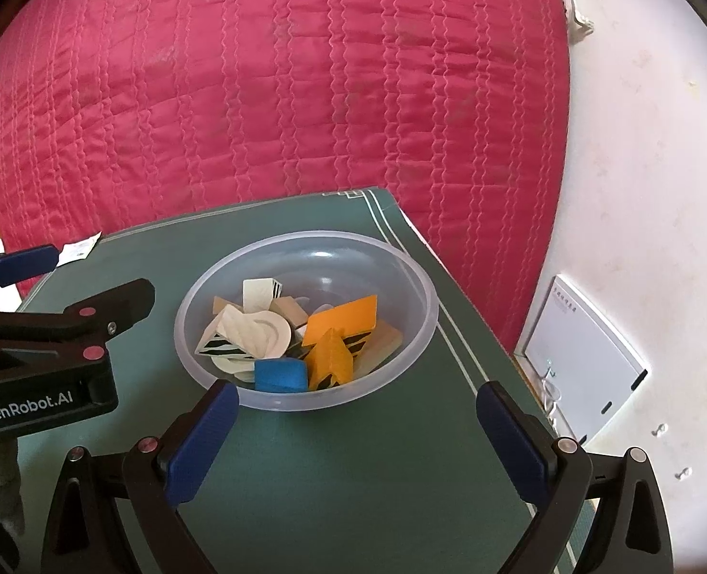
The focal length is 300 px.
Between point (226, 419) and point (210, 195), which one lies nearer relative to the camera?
point (226, 419)

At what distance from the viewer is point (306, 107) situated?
1.523ft

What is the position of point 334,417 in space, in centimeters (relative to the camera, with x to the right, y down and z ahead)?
(-1.4, 9.1, 19.1)

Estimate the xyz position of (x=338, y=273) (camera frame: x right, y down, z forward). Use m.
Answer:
(-0.016, -0.014, 0.313)

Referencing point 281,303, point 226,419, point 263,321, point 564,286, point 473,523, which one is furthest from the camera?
point 564,286

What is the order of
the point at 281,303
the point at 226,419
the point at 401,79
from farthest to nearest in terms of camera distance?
the point at 401,79 → the point at 281,303 → the point at 226,419

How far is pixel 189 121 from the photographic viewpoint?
0.434 meters

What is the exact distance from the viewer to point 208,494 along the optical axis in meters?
0.137

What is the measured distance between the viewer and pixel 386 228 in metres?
0.421

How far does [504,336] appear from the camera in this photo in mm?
871

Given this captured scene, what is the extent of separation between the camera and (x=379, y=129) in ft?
1.660

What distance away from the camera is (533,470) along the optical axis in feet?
0.192

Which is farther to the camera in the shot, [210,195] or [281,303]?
[210,195]

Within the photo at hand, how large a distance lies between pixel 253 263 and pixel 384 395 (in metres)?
0.195

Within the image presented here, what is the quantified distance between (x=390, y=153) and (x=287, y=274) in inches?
14.30

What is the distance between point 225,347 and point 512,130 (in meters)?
0.673

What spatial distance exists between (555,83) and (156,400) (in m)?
0.905

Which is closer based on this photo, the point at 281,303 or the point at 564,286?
the point at 281,303

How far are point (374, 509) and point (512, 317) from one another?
33.44 inches

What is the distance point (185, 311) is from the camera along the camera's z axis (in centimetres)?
23.0

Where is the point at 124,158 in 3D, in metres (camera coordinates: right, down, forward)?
(-0.479, -0.275, 0.432)

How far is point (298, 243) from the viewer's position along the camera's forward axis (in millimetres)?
328

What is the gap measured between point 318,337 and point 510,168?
0.612m
